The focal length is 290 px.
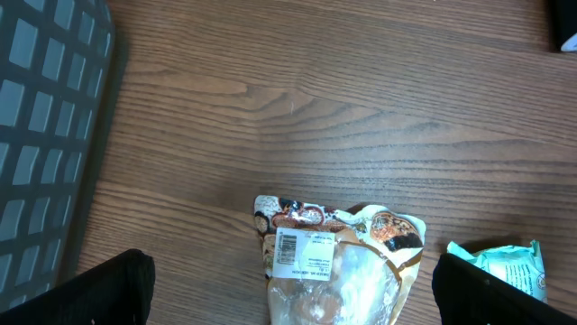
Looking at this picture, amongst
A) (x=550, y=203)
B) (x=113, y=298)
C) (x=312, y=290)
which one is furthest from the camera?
(x=550, y=203)

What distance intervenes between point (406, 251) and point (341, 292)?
67 millimetres

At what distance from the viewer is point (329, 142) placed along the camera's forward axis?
277 millimetres

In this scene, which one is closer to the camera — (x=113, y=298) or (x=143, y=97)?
(x=113, y=298)

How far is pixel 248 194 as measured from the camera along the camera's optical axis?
0.278 meters

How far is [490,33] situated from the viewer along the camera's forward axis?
27.6 centimetres

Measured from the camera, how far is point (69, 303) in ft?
0.208

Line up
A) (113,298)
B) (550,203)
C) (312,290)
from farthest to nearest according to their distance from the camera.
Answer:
(550,203) → (312,290) → (113,298)

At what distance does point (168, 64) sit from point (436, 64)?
261mm

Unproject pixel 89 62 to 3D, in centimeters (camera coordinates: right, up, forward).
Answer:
(-15.4, 7.7, 22.3)

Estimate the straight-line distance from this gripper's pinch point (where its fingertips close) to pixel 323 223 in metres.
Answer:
0.159

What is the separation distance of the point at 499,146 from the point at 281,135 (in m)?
0.203

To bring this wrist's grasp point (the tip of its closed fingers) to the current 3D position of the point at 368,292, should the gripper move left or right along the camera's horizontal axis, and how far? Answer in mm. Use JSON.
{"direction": "right", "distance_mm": 68}

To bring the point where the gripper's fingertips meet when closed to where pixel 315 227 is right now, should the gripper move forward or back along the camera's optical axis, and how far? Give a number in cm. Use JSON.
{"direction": "forward", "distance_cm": 15.3}

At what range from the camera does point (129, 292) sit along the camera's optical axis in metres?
0.085

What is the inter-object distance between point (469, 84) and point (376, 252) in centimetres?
18.0

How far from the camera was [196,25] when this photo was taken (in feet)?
0.953

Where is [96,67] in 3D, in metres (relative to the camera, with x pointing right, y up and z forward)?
(-0.155, 0.077, 0.233)

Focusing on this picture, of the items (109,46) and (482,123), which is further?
(482,123)

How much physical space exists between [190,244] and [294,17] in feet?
0.791

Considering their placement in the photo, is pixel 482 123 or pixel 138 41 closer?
pixel 482 123

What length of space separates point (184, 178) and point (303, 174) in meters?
0.115

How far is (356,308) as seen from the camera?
25.0 cm

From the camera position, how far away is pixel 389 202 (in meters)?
0.271

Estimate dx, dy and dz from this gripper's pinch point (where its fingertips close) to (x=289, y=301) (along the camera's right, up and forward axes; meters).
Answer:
(0.001, -0.075, 0.136)

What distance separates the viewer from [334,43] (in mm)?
283

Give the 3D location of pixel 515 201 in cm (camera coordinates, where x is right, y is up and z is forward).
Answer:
(20.6, -3.5, 26.5)
